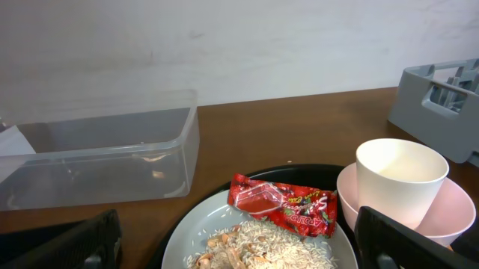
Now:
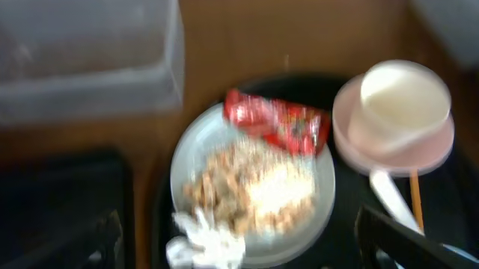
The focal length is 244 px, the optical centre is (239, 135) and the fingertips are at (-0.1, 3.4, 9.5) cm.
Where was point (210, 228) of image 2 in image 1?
out of view
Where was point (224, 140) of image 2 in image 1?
[227, 223]
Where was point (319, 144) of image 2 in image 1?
[331, 222]
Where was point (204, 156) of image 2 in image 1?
[204, 239]
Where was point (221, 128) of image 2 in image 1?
[225, 211]
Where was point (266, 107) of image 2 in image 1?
[271, 189]
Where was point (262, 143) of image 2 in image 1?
[268, 225]
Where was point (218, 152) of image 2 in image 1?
[219, 233]
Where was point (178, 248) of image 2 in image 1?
out of view
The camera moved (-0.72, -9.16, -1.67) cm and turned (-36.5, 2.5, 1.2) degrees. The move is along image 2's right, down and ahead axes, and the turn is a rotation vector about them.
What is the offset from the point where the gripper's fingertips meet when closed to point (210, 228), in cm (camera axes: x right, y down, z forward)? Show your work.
Same point in image 1: out of view, so can't triangulate
Depth ≈ 24.3 cm
Right of the camera = (x - centre x) · depth / focal length = (210 - 239) · 24.3 / 244 = -2.9 cm
Down from the camera = (y - centre y) · depth / focal length = (228 - 135) · 24.3 / 244 = 9.3 cm
From the fingertips = (right, down, depth) - fingertips = (-2.9, 9.3, 24.3) - (-0.1, 3.4, 9.5) = (-2.8, 5.9, 14.8) cm
Would the fingertips close on that exact spot? no
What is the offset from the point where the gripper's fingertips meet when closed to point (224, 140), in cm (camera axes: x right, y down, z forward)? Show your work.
Same point in image 1: (227, 223)
Lens distortion: small
Without the rotation = (227, 223) rotated by (36.5, -2.5, -1.2) degrees = (216, 62)
Parallax in y = 62 - 140 = -78 px
Pixels from centre = 62 - 135 = -73 px
Depth = (focal length · move down - pixels from centre · move ahead) / parallax = (244 · (-9.16) - (-73) · (-1.67)) / (-78) = (-2235.04 - 121.91) / (-78) = -2356.95 / (-78) = 30.2 cm
Right of the camera = (x - centre x) · depth / focal length = (224 - 239) · 30.2 / 244 = -1.9 cm
Down from the camera = (y - centre y) · depth / focal length = (140 - 135) · 30.2 / 244 = 0.6 cm
From the fingertips = (right, down, depth) - fingertips = (-1.9, 0.6, 30.2) - (-0.1, 3.4, 9.5) = (-1.8, -2.8, 20.7) cm
Would the fingertips close on that exact spot? no
